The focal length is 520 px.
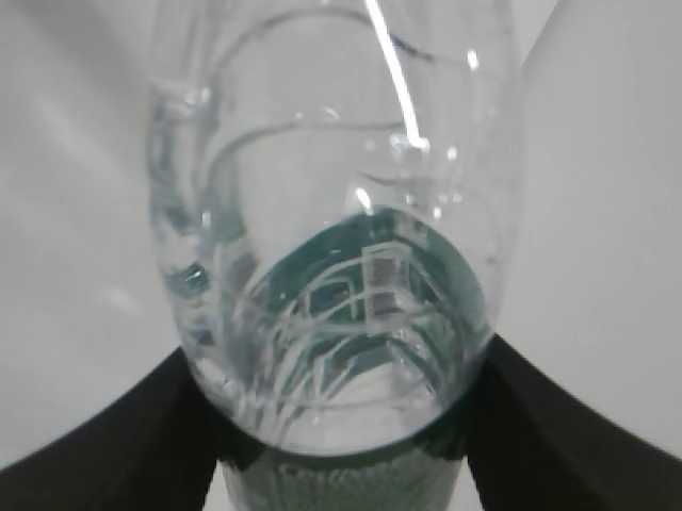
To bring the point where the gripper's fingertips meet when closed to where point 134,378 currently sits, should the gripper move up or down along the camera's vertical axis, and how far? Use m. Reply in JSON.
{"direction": "down", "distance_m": 0.048}

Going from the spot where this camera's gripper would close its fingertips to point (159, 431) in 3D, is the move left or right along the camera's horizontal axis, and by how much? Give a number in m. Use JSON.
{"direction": "left", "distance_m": 0.026}

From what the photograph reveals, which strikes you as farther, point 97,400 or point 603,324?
point 603,324

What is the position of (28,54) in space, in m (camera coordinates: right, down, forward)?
(-0.110, -0.063, 0.184)

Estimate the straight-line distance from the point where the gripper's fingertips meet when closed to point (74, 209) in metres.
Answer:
0.148

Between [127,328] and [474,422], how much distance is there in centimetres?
19.9

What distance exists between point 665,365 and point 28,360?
37.0cm

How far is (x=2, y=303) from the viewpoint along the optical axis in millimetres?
203

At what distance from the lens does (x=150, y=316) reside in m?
0.266

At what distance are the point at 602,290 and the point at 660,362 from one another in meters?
0.059

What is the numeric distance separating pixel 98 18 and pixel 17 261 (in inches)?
3.85

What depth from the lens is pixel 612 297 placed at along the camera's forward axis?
37.8 cm

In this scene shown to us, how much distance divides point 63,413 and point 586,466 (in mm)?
241

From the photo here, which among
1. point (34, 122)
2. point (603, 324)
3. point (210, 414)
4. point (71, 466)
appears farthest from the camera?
point (603, 324)

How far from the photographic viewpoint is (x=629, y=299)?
374 millimetres

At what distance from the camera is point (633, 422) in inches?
13.54

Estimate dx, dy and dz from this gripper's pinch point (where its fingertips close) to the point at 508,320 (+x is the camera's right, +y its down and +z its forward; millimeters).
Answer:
(126, 38, 274)

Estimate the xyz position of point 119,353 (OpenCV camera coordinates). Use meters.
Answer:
(-0.109, 0.058, 0.257)

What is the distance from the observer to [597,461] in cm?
6.8

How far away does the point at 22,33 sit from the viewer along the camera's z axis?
180 mm

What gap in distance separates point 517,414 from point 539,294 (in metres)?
0.330

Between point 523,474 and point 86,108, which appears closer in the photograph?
point 523,474

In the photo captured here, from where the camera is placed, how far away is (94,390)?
25.1 centimetres

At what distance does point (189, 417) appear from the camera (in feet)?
0.303

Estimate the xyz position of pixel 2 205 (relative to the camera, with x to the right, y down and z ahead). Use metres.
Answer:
(-0.124, -0.011, 0.192)

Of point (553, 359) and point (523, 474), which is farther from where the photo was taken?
point (553, 359)

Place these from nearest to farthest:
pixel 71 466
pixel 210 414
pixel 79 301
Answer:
pixel 71 466 → pixel 210 414 → pixel 79 301
